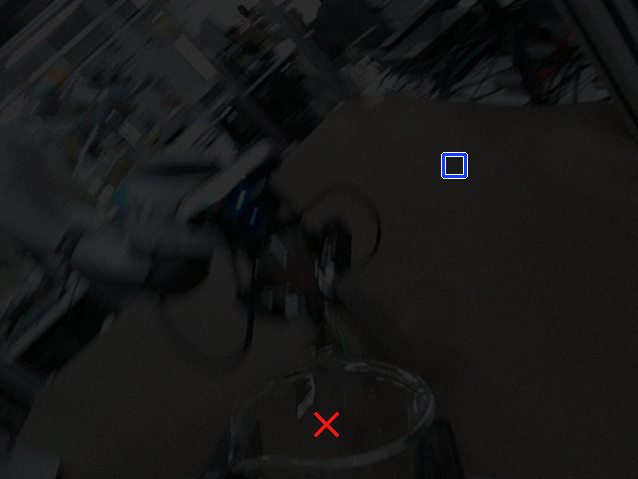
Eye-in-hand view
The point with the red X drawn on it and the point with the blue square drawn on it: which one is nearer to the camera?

point with the red X drawn on it

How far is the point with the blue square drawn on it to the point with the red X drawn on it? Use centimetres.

70.4

